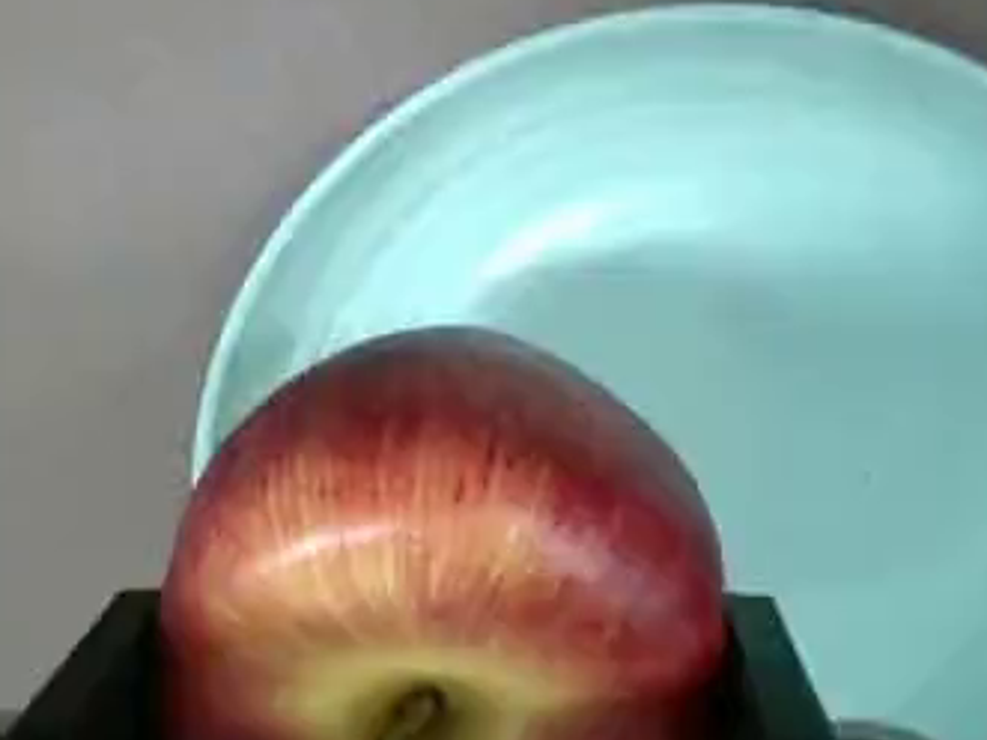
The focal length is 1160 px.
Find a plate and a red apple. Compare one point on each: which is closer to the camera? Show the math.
Plate: pixel (940, 365), depth: about 22.1 cm
Red apple: pixel (442, 619), depth: about 12.1 cm
Comparison: 12.1 < 22.1
Closer to the camera: red apple
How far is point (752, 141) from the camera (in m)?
0.218
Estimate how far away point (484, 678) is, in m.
0.124
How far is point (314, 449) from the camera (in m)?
0.129
